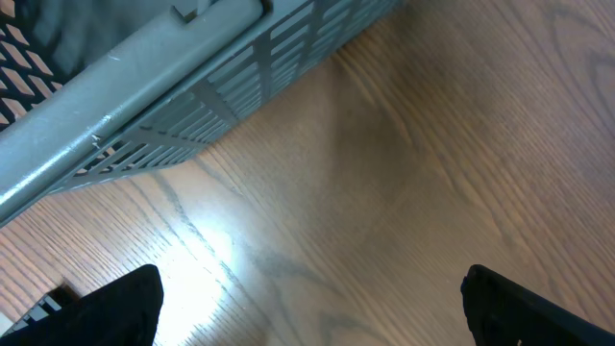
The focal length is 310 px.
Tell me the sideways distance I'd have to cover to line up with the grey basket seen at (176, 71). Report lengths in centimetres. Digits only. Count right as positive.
-3.4

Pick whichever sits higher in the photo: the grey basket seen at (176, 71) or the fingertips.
the grey basket seen at (176, 71)

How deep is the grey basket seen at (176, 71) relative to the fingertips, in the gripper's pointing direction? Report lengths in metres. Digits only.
0.015

